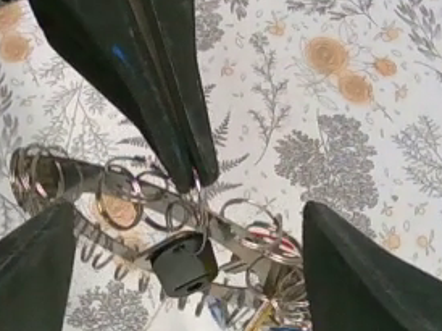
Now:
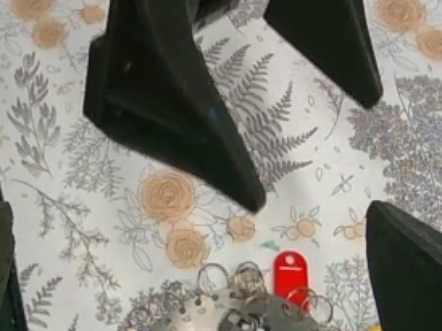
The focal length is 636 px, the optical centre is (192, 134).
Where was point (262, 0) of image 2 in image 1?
[209, 34]
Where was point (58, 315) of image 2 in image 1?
hidden
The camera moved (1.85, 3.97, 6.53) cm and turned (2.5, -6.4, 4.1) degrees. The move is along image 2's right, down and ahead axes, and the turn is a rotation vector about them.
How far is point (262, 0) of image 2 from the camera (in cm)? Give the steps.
In image 1: (209, 34)
Lens distortion: small
Without the rotation = (209, 34) rotated by (-2.5, 6.4, -4.1) degrees = (274, 58)
Parallax in y = 58 − 0 = 58 px
Pixels from centre = 58 − 134 = -76 px
Depth = (focal length × move down − pixels from centre × move ahead) / parallax = (636 × 3.97 − (-76) × 6.53) / 58 = (2524.92 − (-496.28)) / 58 = 3021.2 / 58 = 52.1 cm
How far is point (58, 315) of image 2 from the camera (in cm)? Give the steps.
In image 1: hidden, so can't triangulate
Depth by eye ≈ 41.6 cm
